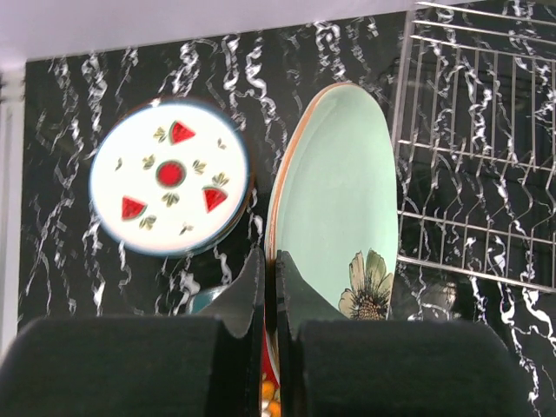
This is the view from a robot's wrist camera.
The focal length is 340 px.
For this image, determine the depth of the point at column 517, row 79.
Looks like 0.555 meters.
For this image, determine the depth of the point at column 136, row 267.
Looks like 0.476 meters.
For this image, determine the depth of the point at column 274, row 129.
Looks like 0.531 meters.
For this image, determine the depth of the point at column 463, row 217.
Looks like 0.496 meters.
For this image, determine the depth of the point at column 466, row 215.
Looks like 0.496 meters.
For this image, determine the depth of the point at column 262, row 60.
Looks like 0.562 meters.
